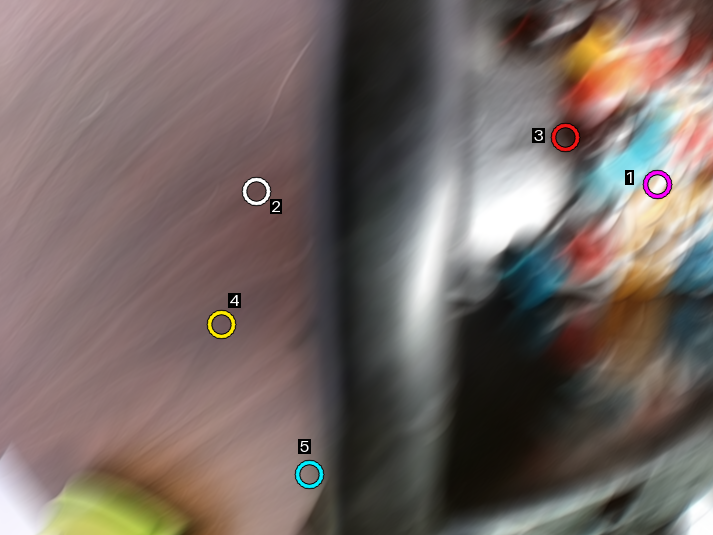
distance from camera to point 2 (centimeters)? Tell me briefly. Maybe 15.4 cm.
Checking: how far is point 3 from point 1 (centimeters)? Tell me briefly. About 5.4 cm.
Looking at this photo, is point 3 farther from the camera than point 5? No.
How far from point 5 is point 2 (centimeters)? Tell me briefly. Around 14.0 cm, point to point.
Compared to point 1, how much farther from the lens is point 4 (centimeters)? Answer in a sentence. My estimate is 6.7 cm.
